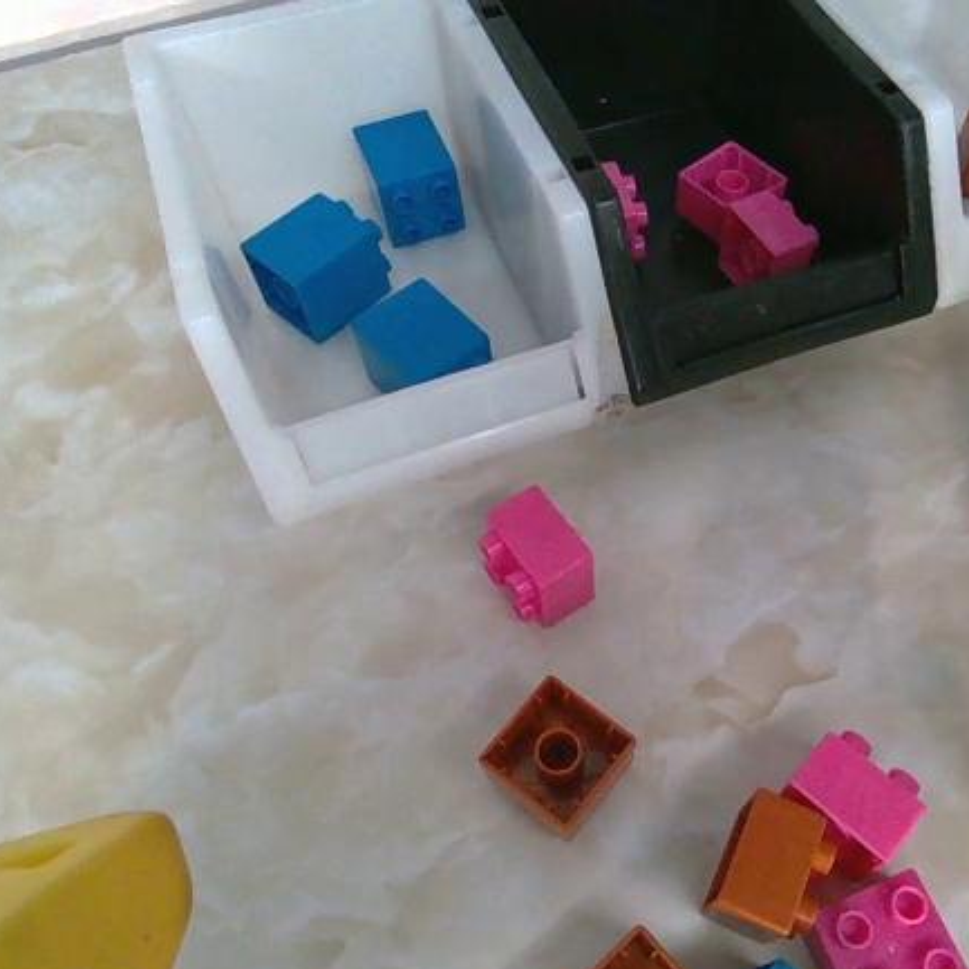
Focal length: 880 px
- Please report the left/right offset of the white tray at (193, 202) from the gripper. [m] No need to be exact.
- 0.14 m to the left.
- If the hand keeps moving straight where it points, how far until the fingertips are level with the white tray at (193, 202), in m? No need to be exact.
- 0.22 m.
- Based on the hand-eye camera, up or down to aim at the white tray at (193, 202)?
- Up.
